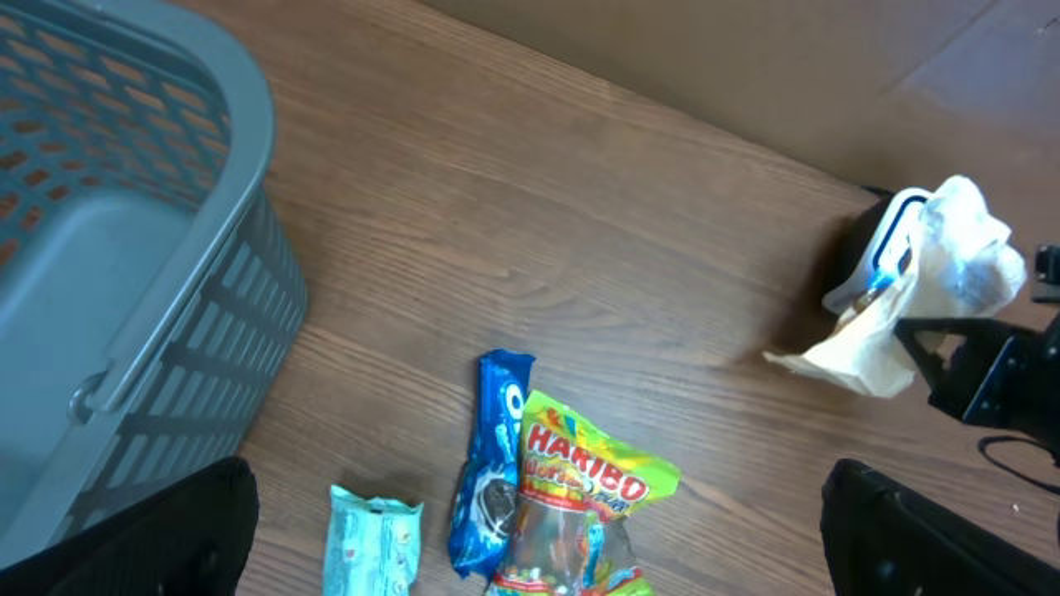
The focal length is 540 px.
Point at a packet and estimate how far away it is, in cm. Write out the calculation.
Location: (853, 351)
Edges: (839, 387), (986, 205)
Apparent size = √((986 − 839)² + (387 − 205)²) = 234 px
Real size ≈ 20.2 cm
Distance = focal length × real size ÷ apparent size = 540 × 20.2 ÷ 234 = 46.6 cm
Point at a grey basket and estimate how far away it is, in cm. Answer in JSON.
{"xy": [115, 249], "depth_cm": 48.1}
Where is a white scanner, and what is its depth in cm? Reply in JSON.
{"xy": [890, 249], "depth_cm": 50.4}
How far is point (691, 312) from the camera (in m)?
0.543
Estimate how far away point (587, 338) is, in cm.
52.2
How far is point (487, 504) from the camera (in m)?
0.441
